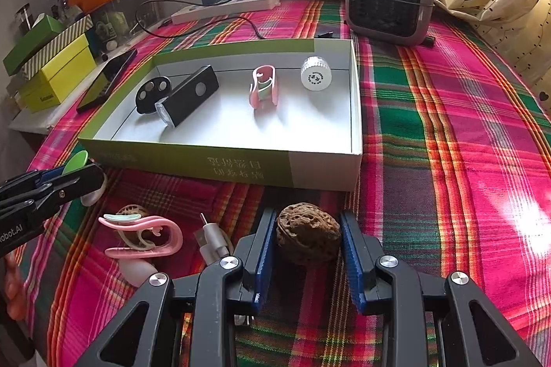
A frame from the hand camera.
Query: Measure the width of the white cap near column 314, row 71 from the image. In cm, please.
Result: approximately 3 centimetres
